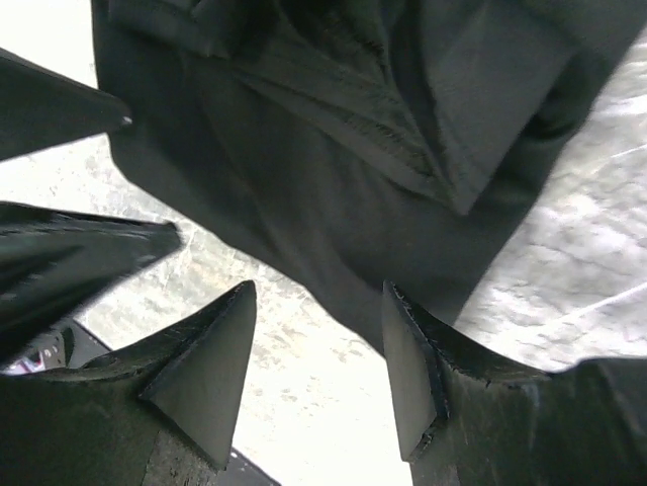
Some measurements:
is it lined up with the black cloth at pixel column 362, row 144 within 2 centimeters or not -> nope
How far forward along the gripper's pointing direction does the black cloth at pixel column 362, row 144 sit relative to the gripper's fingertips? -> 4.2 centimeters
